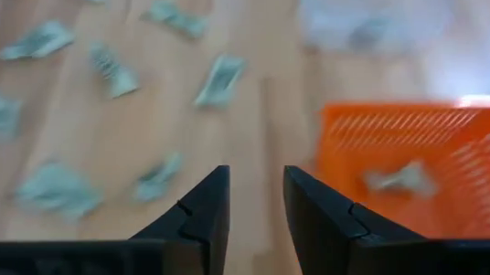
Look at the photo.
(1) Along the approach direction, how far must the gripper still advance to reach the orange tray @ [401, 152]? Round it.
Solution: Approx. 14 cm
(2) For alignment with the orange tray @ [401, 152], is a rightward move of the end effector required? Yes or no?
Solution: Yes
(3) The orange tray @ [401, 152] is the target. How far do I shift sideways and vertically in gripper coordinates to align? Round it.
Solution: Right: 13 cm, down: 5 cm
